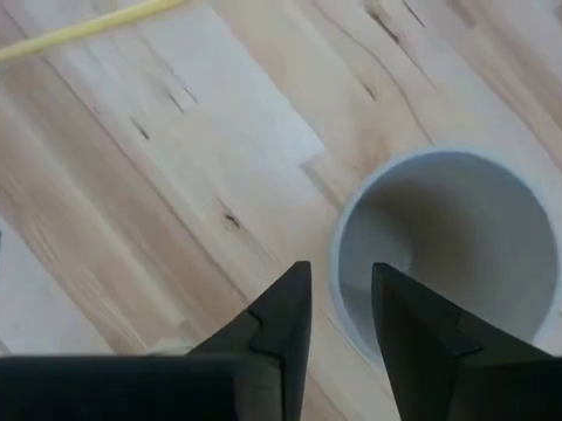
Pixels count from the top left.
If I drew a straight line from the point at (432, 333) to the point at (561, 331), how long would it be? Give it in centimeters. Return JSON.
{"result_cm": 24.5}
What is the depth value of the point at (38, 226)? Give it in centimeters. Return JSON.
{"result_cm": 24.0}
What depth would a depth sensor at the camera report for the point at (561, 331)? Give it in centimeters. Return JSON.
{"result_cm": 23.9}
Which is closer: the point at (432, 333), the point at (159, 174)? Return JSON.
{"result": "point at (432, 333)"}
